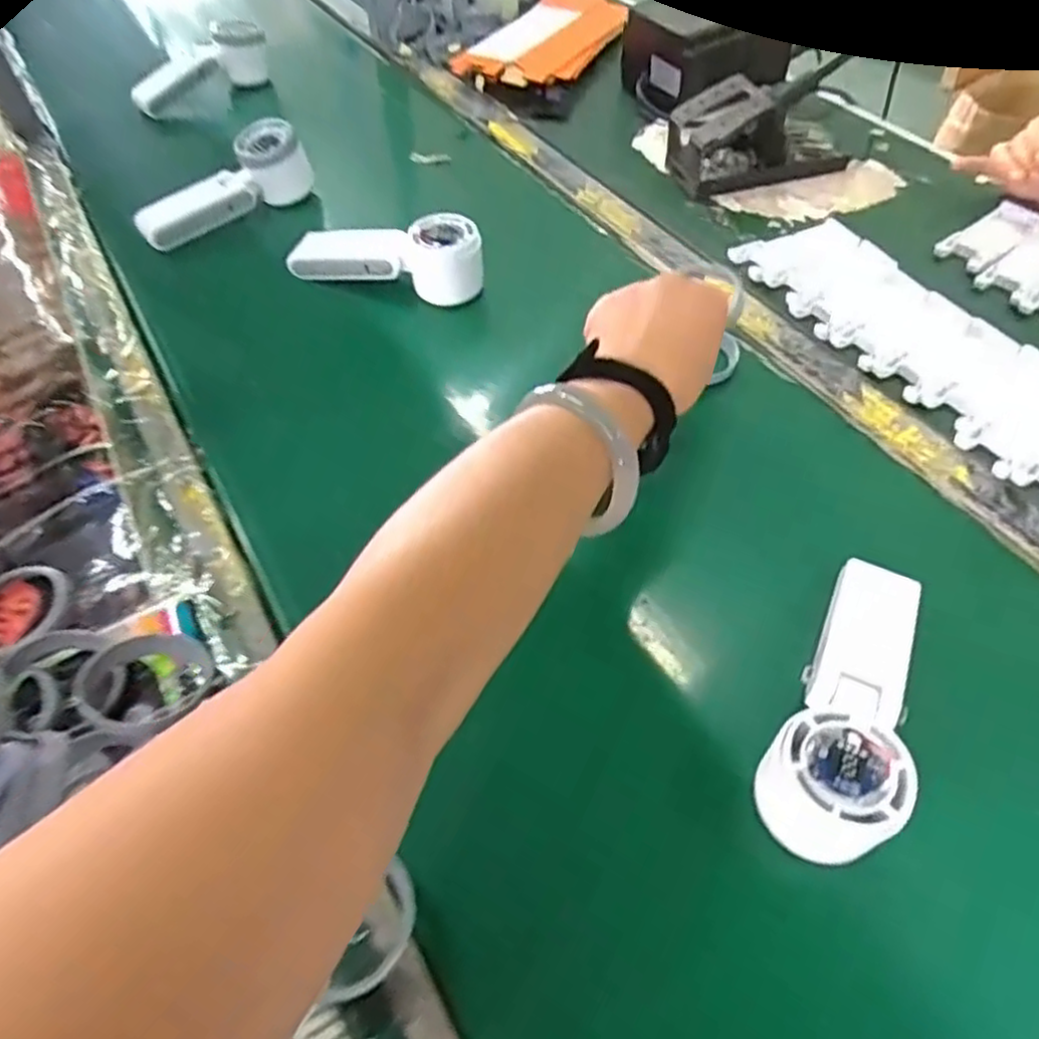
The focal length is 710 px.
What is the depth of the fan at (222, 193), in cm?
65.6
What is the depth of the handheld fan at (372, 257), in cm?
57.2
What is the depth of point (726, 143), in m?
0.619
